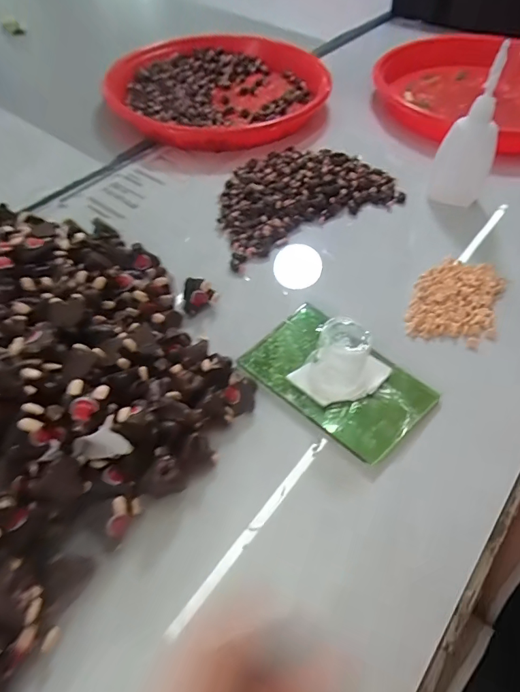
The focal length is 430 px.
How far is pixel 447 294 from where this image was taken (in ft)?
0.981

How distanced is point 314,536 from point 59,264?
8.98 inches

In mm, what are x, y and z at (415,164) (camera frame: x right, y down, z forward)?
(158, -185, 440)

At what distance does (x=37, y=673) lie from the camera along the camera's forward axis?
7.03 inches

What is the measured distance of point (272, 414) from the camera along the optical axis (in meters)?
0.250

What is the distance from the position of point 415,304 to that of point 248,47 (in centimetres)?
41.6

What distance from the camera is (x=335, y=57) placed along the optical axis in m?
0.635

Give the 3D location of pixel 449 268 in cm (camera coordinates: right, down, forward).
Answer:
(13.9, -5.7, 31.8)

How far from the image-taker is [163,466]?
0.689 feet

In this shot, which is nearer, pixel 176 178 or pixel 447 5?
pixel 176 178

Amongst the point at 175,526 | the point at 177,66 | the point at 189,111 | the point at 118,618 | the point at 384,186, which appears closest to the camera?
the point at 118,618

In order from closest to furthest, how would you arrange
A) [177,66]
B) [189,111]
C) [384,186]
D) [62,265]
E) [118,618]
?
[118,618] → [62,265] → [384,186] → [189,111] → [177,66]

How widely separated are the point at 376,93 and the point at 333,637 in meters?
0.492

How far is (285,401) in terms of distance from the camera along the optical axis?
25.3 cm

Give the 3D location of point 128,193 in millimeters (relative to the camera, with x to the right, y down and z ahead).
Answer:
(-115, -134, 380)

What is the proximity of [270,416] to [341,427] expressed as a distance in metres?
0.040

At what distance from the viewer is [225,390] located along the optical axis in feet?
0.809

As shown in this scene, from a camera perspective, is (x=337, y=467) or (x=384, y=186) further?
(x=384, y=186)

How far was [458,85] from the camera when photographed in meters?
0.505

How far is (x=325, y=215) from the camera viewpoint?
1.178 ft

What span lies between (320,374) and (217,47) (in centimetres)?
47.9

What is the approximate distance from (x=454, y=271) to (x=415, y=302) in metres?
0.044

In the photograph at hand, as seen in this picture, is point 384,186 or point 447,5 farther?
point 447,5
